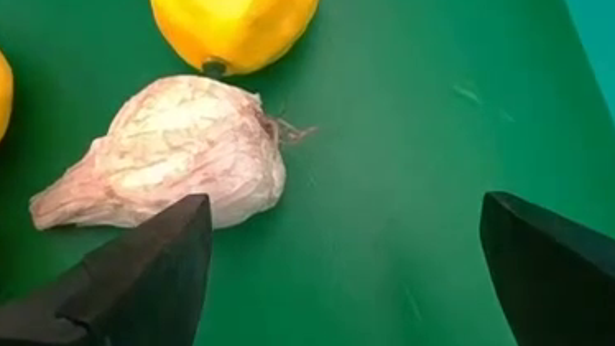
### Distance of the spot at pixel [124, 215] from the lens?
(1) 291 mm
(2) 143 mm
2

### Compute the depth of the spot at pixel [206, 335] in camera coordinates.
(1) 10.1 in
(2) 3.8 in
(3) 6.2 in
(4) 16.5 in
3

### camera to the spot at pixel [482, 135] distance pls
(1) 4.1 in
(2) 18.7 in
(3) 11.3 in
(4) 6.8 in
4

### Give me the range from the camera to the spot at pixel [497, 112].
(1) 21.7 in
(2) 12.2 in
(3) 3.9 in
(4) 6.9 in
4

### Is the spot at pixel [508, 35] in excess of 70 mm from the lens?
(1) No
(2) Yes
2

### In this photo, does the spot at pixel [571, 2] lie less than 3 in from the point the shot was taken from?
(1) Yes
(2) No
2

